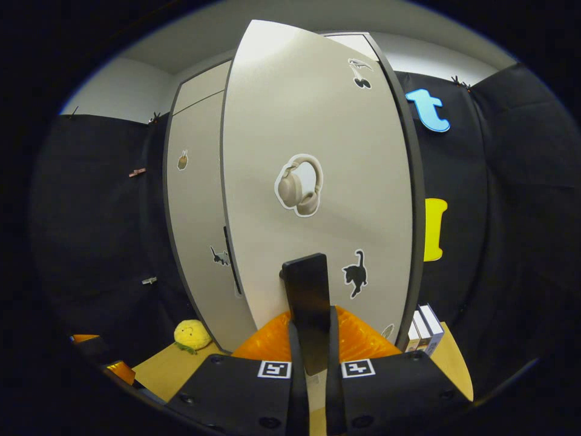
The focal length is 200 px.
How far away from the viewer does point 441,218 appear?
14.46 inches

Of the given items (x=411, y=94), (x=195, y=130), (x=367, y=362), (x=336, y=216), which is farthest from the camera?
(x=411, y=94)

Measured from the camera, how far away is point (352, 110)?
5.28 inches

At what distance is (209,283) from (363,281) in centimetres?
20.5

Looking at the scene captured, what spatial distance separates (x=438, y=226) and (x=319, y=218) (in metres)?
0.412

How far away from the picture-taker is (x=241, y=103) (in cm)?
10.9

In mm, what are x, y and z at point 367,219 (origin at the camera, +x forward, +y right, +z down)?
(144, 60, 1)

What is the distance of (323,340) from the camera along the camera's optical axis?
11.8cm

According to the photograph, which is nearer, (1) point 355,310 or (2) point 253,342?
(2) point 253,342

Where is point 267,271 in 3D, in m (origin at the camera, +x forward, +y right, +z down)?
(0.120, -0.015, 0.039)

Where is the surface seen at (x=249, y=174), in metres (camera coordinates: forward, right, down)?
(0.115, -0.026, -0.031)

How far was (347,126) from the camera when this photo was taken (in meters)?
0.134

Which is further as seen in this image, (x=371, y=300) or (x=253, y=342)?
(x=371, y=300)

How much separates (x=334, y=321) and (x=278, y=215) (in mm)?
88

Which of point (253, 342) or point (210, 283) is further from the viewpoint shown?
point (210, 283)

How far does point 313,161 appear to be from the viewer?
129 millimetres

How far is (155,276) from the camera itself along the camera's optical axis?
0.614 m

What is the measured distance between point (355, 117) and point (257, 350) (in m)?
0.199

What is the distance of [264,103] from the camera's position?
0.115m

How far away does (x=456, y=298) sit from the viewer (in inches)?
14.25

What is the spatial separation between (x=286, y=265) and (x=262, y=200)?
0.047 metres

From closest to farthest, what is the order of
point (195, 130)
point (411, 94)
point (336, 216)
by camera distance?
point (336, 216) → point (195, 130) → point (411, 94)

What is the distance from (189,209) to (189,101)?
170 mm
